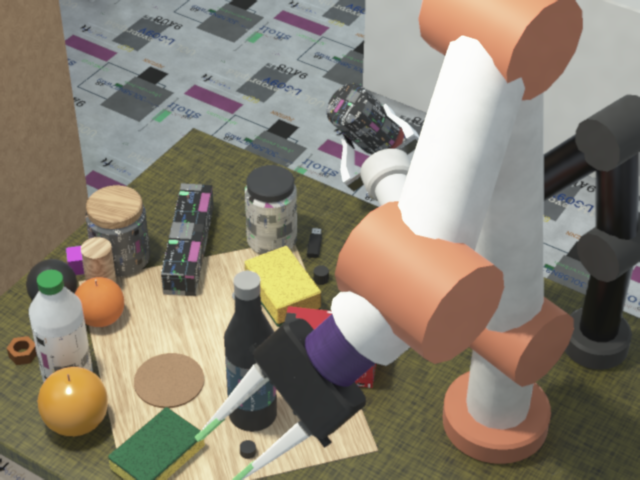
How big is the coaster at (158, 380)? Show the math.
True size ≈ 8.7 cm
Edges: (134, 380), (203, 380)
Size in the image = 203 - 134 = 69 px
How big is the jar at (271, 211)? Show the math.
True size ≈ 11.9 cm
Edges: (271, 165), (271, 251)
Size in the image = 251 - 165 = 86 px
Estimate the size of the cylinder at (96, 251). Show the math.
True size ≈ 5.1 cm
Edges: (94, 238), (100, 277)
Size in the image = √((100 - 94)² + (277 - 238)²) = 39 px
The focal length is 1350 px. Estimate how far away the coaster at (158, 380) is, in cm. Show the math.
Depth = focal length × true size / size in the image = 1350 × 8.7 / 69 = 170.2 cm
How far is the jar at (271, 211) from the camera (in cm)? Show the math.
Depth = focal length × true size / size in the image = 1350 × 11.9 / 86 = 186.8 cm
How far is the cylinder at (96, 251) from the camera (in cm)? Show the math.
Depth = focal length × true size / size in the image = 1350 × 5.1 / 39 = 176.5 cm
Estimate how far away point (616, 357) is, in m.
1.706
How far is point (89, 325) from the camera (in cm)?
175.1
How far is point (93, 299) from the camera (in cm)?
172.5
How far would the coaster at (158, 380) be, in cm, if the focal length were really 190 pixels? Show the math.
Depth = focal length × true size / size in the image = 190 × 8.7 / 69 = 24.0 cm
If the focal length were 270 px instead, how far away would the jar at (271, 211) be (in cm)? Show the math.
Depth = focal length × true size / size in the image = 270 × 11.9 / 86 = 37.4 cm
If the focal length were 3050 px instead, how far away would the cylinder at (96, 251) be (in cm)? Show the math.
Depth = focal length × true size / size in the image = 3050 × 5.1 / 39 = 398.8 cm
